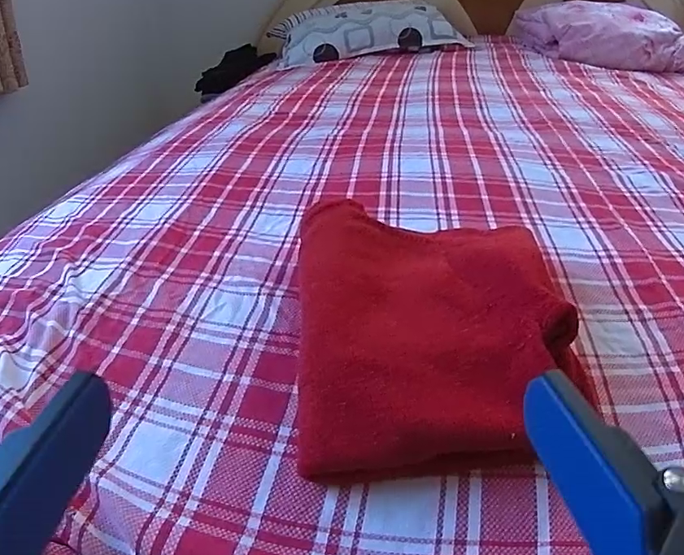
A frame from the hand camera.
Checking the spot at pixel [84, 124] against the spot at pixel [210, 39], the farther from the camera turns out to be the spot at pixel [210, 39].
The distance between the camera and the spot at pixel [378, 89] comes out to 108.6 centimeters.
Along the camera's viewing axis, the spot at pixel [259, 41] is 192.2 centimeters out.
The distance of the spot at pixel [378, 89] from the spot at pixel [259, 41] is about 109.9 centimeters.
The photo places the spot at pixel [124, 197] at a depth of 66.3 centimeters.
